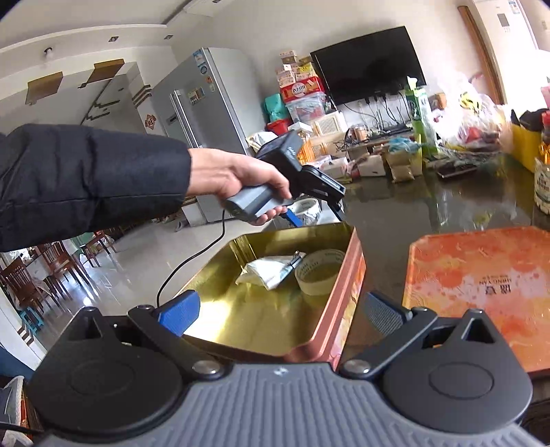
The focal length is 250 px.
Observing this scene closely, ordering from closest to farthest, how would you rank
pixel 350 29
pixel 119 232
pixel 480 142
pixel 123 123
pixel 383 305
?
pixel 383 305 < pixel 480 142 < pixel 350 29 < pixel 123 123 < pixel 119 232

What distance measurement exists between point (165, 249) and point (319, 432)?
309.8 cm

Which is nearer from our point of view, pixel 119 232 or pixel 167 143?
pixel 167 143

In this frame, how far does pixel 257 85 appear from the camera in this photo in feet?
8.045

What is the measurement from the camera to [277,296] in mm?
429

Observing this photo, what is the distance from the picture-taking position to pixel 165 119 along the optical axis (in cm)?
238.1

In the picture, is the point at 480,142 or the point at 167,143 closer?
the point at 167,143

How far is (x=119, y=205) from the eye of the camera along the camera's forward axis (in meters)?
0.237

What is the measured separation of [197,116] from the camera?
2.206 metres

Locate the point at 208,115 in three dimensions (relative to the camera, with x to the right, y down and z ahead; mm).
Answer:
(-657, -1086, 2155)

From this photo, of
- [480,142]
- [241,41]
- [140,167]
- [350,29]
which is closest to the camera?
[140,167]

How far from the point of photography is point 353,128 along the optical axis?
2.014 m

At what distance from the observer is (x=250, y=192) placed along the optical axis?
0.352m

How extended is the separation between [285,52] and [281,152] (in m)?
2.489

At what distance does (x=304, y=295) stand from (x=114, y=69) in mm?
3161

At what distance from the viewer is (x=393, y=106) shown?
206.6 cm

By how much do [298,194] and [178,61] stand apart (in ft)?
11.360

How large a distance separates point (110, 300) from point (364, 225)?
2628mm

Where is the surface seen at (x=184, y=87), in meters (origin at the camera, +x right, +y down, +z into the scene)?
(-0.917, -1.401, 2.082)

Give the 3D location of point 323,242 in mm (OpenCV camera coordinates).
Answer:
(78, 18, 442)

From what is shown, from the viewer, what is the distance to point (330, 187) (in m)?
0.406

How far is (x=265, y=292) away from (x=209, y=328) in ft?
0.393

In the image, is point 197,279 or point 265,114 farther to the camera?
point 265,114
